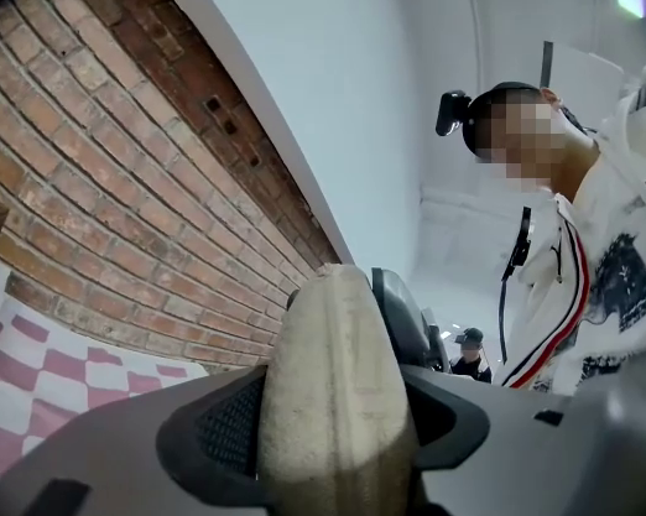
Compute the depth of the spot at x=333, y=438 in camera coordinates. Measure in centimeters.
4.8cm
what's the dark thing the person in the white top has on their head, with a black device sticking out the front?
it's a dark cap or headband with what looks like a small camera mounted on it.
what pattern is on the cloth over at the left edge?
pink and white checks
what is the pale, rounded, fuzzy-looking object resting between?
it's between the black jaws of the gripper.
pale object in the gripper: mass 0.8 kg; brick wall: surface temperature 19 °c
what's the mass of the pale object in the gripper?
0.8 kg
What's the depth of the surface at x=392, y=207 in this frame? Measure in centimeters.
118.3cm
